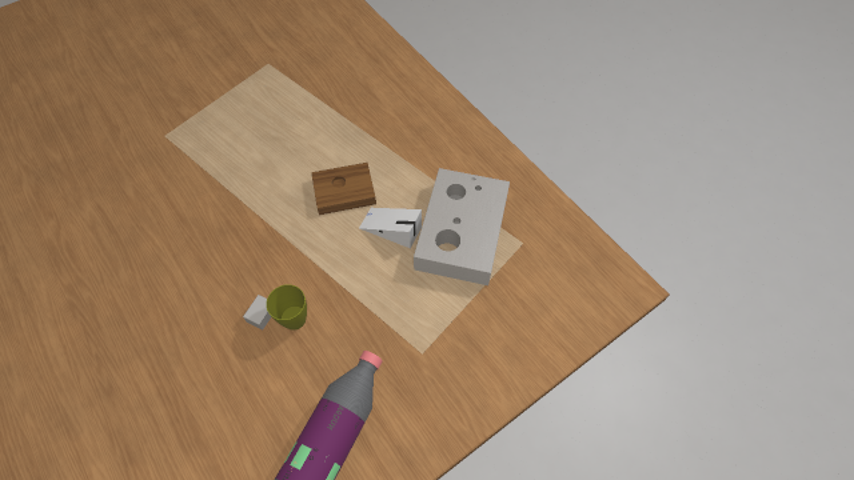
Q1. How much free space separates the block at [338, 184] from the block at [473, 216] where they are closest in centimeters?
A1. 9.1

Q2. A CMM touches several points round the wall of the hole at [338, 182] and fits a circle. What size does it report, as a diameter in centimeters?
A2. 2.4

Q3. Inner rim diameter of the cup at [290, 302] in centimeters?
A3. 5.2

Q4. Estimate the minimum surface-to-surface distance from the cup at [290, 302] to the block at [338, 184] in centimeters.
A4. 16.2

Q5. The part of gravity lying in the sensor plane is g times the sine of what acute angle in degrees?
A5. 30

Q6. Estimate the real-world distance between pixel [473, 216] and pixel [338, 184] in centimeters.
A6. 23.7

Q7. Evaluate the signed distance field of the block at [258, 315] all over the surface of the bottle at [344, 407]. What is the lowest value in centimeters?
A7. 14.5

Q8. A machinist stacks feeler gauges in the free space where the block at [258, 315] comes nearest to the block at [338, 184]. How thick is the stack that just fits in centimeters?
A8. 17.0

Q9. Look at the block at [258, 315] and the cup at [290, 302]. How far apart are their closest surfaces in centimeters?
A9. 1.1

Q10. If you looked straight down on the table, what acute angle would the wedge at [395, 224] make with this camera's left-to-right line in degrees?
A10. 24

